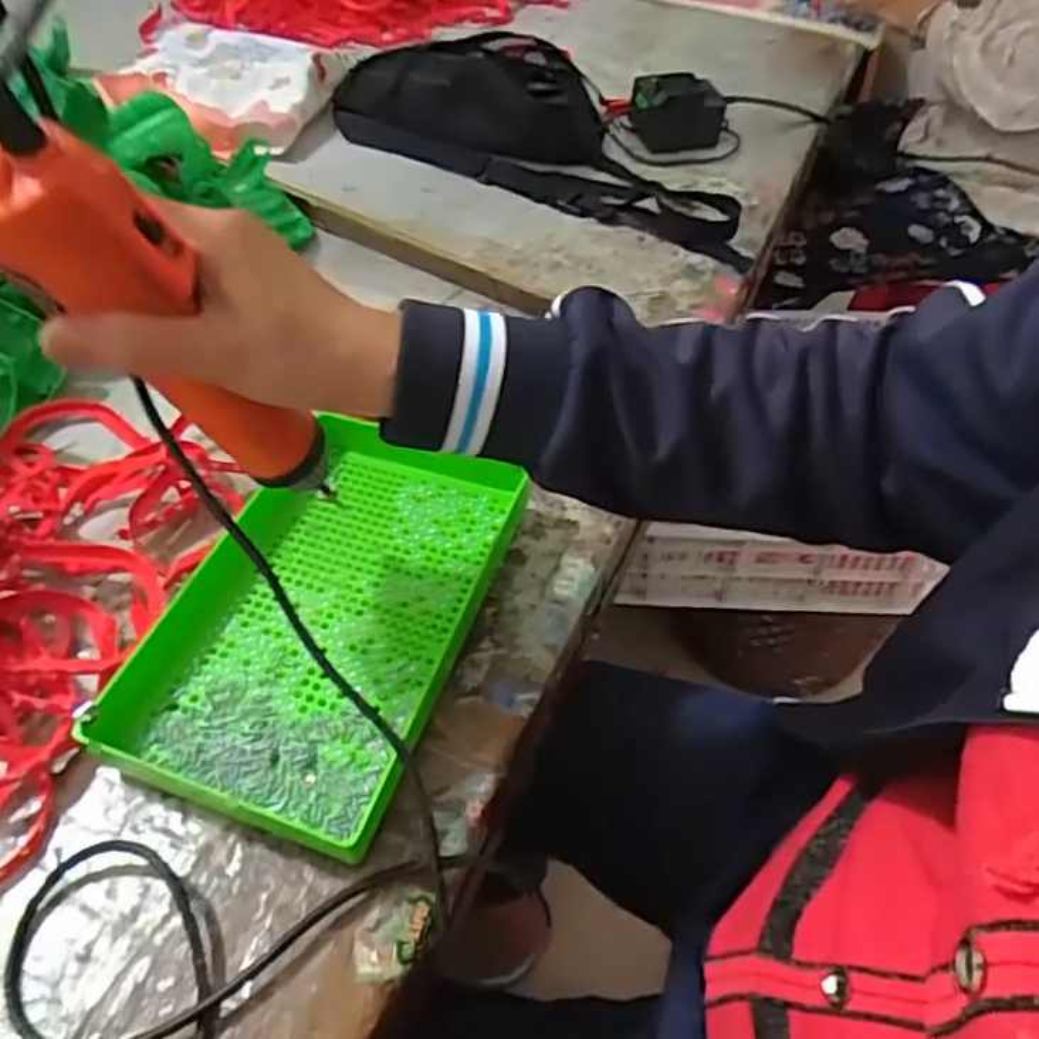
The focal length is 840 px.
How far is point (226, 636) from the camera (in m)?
0.449
